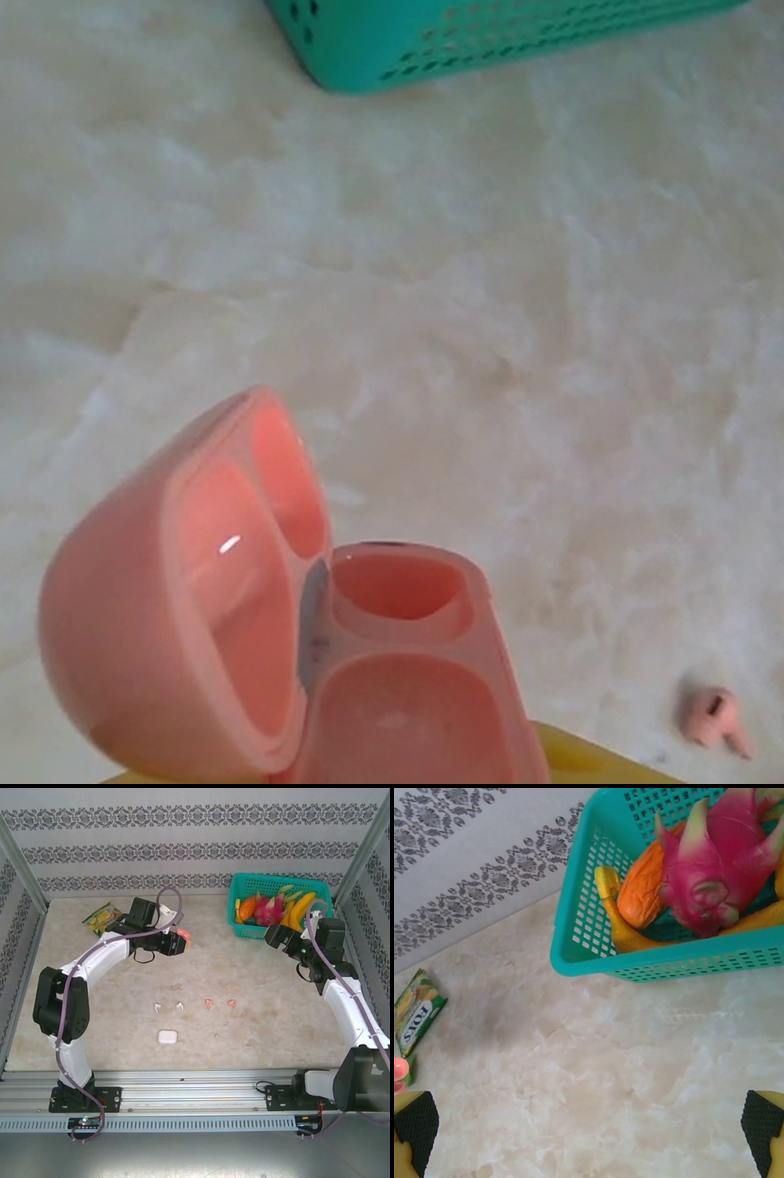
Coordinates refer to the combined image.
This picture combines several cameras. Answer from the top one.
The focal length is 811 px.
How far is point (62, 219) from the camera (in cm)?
25.5
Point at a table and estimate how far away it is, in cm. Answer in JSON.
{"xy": [669, 323], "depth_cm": 35.6}
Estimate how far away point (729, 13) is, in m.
0.446
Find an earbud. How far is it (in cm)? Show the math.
Location: (715, 717)
Edge pixels: (686, 710), (741, 725)
Size in pixels = √((741 - 686)² + (725 - 710)²) = 57 px
True size ≈ 2.2 cm
Depth = focal length × true size / size in pixels = 811 × 2.2 / 57 = 31.3 cm
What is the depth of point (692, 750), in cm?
29.8
